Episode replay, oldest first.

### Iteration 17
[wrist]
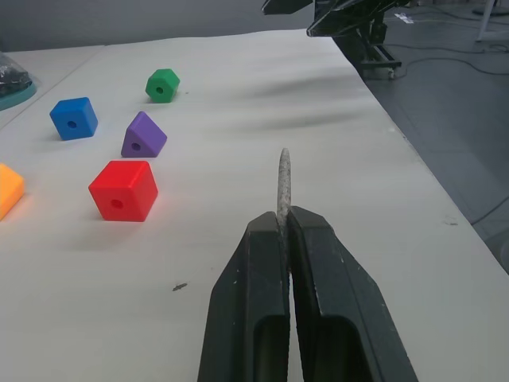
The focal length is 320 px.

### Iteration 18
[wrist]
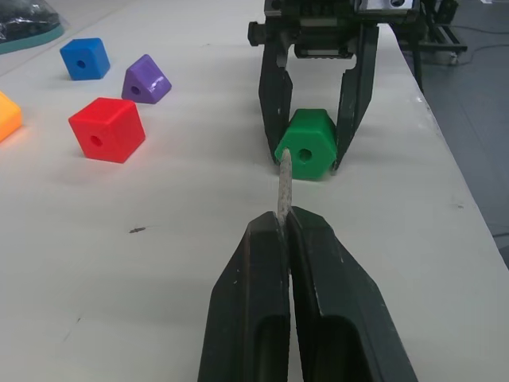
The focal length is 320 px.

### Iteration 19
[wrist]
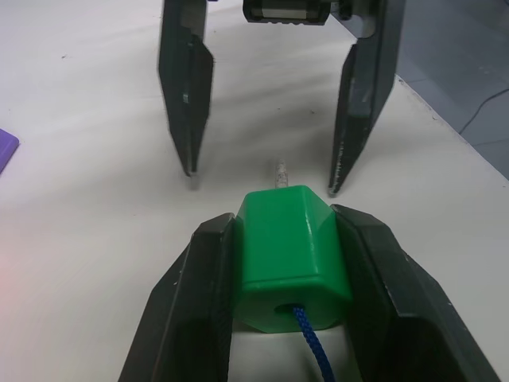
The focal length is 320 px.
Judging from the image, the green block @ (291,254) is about 39 millimeters long.
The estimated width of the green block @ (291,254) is 27 millimeters.
